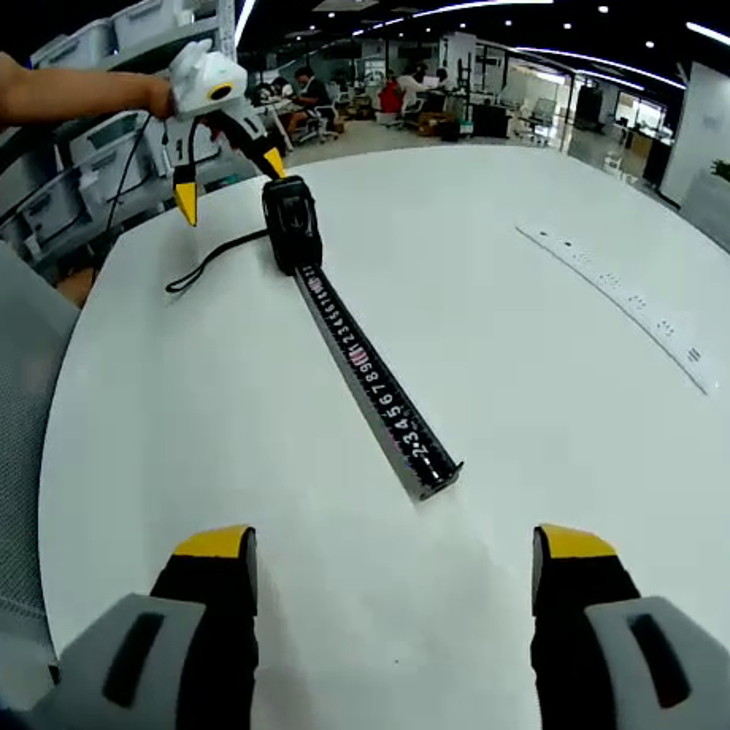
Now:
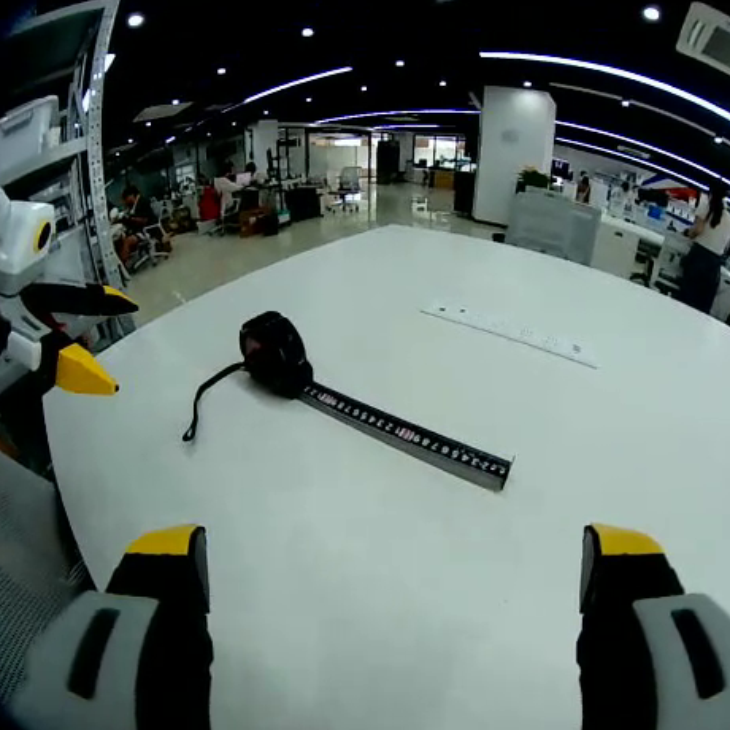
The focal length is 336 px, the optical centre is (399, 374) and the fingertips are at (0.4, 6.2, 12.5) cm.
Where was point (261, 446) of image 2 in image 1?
[225, 314]
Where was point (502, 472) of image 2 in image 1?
[437, 477]
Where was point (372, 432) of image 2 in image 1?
[328, 338]
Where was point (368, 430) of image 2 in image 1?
[326, 335]
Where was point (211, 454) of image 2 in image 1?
[185, 310]
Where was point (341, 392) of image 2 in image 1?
[332, 283]
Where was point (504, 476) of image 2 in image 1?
[437, 485]
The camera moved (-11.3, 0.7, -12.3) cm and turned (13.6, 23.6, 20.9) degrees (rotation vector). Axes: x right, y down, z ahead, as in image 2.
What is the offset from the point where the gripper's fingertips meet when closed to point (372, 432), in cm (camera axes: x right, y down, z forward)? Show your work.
Match in image 1: (328, 338)
Lens distortion: small
With the camera's turn undone = (328, 338) rotated by (-13.6, -23.6, -20.9) degrees = (165, 482)
Shift in x = 165 - 372 = -207 px
Pixels from centre = 165 - 399 = -234 px
Depth = (focal length × move right - pixels from centre × move ahead) / shift = (336 × (-11.3) - (-234) × (-12.3)) / (-207) = (-3796.8 - 2878.2) / (-207) = -6675 / (-207) = 32.2 cm
Right of the camera = (x - centre x) × depth / focal length = (372 - 399) × 32.2 / 336 = -2.6 cm
Down from the camera = (y - centre y) × depth / focal length = (432 - 374) × 32.2 / 336 = 5.6 cm
Offset = (right, down, depth) - fingertips = (-2.6, 5.6, 32.2) - (0.4, 6.2, 12.5) = (-3.0, -0.6, 19.7) cm
Between the fingers? no
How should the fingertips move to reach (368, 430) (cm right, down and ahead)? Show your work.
Match in image 1: (326, 335)
Lens distortion: small
With the camera's turn undone = (326, 335) rotated by (-13.6, -23.6, -20.9) degrees = (161, 479)
Shift in x = 161 - 368 = -207 px
Pixels from centre = 161 - 399 = -238 px
Depth = (focal length × move right - pixels from centre × move ahead) / shift = (336 × (-11.3) - (-238) × (-12.3)) / (-207) = (-3796.8 - 2927.4) / (-207) = -6724.2 / (-207) = 32.5 cm
Right of the camera = (x - centre x) × depth / focal length = (368 - 399) × 32.5 / 336 = -3.0 cm
Down from the camera = (y - centre y) × depth / focal length = (430 - 374) × 32.5 / 336 = 5.4 cm
Offset = (right, down, depth) - fingertips = (-3.0, 5.4, 32.5) - (0.4, 6.2, 12.5) = (-3.4, -0.8, 20.0) cm
Between the fingers? no
